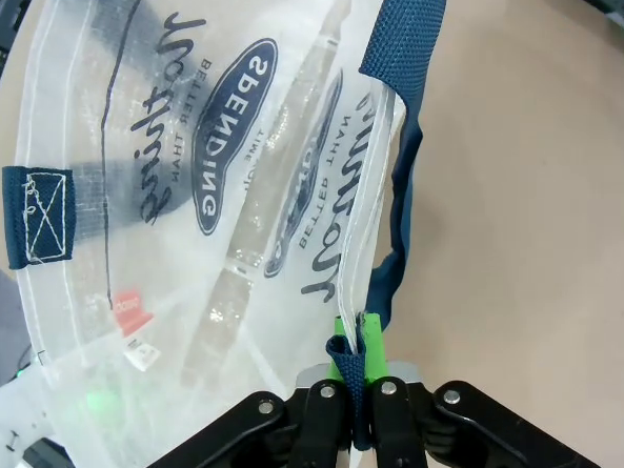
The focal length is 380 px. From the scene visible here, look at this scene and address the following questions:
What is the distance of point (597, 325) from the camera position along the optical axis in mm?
341

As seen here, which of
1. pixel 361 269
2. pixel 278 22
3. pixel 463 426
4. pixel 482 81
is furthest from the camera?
pixel 482 81

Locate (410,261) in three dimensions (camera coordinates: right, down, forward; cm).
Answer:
(9.5, 2.6, 35.6)

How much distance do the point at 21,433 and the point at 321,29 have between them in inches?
27.37

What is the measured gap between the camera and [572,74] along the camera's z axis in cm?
30.9

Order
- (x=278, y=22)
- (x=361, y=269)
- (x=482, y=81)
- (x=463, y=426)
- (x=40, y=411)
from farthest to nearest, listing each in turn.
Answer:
(x=40, y=411)
(x=482, y=81)
(x=278, y=22)
(x=361, y=269)
(x=463, y=426)

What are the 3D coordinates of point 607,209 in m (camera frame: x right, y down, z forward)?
(0.322, -0.028, 0.324)

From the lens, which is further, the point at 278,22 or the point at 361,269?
the point at 278,22

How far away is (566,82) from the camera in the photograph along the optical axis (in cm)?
31.1

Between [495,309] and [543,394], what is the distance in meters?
0.14

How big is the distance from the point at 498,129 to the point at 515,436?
326 millimetres

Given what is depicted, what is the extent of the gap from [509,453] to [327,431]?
4.5 cm

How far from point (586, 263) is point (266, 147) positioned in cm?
35.1

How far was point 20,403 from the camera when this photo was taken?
17.48 inches

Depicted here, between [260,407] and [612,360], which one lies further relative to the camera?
[612,360]

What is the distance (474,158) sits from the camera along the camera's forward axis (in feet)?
1.10

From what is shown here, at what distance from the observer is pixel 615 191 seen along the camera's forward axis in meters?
0.32

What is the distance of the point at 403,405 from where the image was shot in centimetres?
9.0

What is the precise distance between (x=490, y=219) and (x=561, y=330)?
0.16 meters

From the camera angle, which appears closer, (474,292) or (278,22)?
(278,22)

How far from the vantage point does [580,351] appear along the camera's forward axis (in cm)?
34.8

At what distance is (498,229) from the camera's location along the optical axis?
13.50 inches

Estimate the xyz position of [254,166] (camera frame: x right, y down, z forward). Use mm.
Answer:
(-47, -54, 300)
